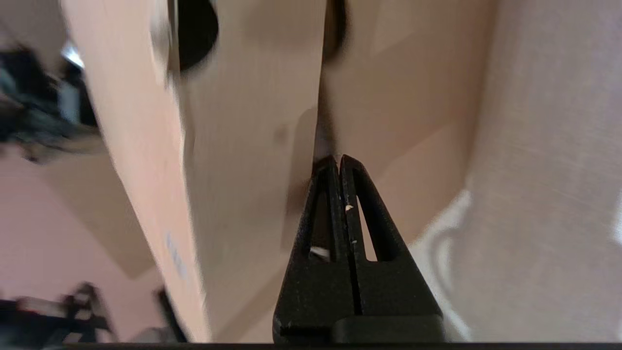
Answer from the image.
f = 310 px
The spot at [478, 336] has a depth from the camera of 0.330 metres.
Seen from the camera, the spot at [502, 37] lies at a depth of 0.164 metres.
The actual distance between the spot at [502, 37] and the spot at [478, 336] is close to 0.306 metres.
